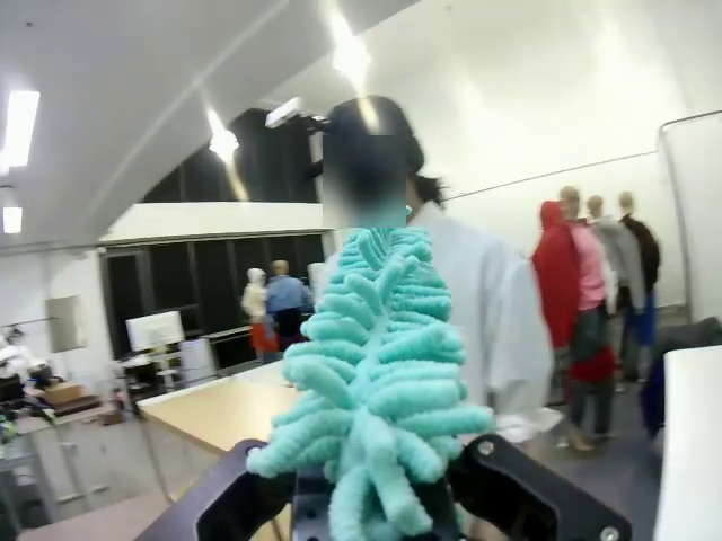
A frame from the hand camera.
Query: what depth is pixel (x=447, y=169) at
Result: About 5.989 meters.
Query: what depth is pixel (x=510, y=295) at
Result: About 0.678 meters.
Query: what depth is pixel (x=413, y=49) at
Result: About 5.881 meters.
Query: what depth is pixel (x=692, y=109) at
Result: About 3.790 meters.
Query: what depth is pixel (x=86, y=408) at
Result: About 1.743 meters.
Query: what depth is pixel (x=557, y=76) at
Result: About 4.773 meters.
